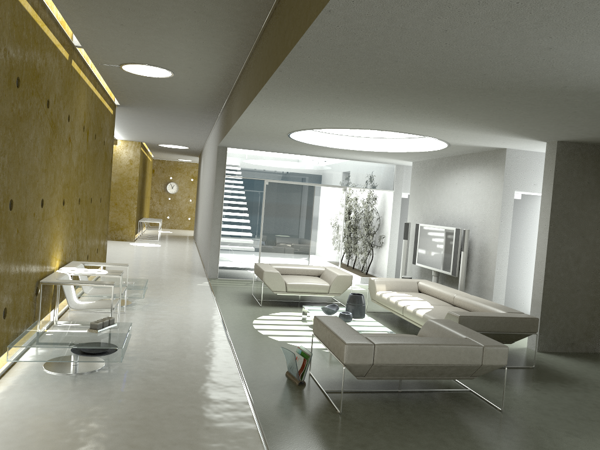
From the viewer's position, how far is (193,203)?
82.9ft

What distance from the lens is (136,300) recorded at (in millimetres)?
7905

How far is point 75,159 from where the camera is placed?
266 inches

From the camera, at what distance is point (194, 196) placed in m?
25.3

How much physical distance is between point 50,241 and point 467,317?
4.64 m

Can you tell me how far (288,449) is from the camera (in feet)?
11.4

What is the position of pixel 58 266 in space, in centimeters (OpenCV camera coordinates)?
(-287, 50, 617)

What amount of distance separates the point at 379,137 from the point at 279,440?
6548 mm

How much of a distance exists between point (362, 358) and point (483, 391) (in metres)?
1.60

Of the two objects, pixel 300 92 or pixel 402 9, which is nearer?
pixel 402 9

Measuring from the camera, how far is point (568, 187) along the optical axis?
663cm

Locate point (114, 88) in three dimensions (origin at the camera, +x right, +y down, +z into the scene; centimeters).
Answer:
(-302, -223, 847)

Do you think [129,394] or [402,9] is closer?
[402,9]

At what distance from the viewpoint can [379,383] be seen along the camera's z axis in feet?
16.3

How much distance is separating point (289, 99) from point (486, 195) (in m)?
4.11

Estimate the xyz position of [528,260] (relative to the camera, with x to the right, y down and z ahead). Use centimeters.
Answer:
(349, 54, 795)

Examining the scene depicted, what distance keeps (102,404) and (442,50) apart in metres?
3.54

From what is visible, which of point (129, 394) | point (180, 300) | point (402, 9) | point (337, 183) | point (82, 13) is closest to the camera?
point (402, 9)

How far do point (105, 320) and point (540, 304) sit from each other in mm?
5221

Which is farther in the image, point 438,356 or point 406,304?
point 406,304

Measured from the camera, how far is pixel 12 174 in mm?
4254

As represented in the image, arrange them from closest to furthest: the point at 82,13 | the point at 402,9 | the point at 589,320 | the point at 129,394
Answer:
the point at 402,9 → the point at 129,394 → the point at 82,13 → the point at 589,320

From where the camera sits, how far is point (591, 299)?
681cm
